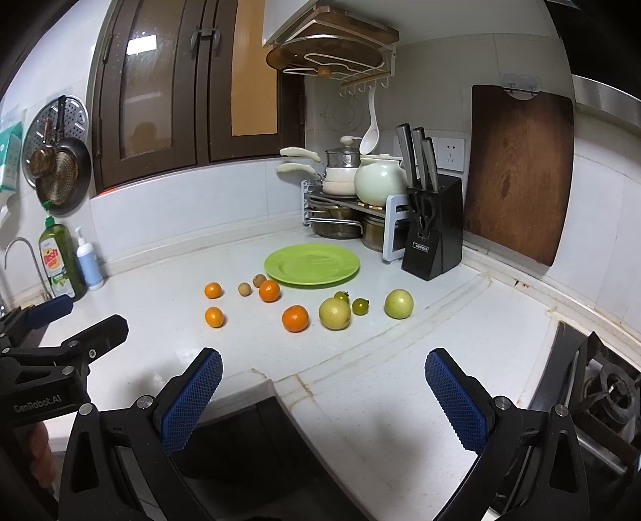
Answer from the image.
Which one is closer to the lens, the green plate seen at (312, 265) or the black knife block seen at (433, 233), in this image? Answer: the black knife block
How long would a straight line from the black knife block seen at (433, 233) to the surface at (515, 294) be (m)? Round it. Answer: 0.26 m
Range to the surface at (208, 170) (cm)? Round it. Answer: 64 cm
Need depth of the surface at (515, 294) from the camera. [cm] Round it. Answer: 46 cm
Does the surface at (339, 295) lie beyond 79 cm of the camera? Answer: nope
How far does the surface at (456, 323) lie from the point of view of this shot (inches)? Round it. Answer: 15 in
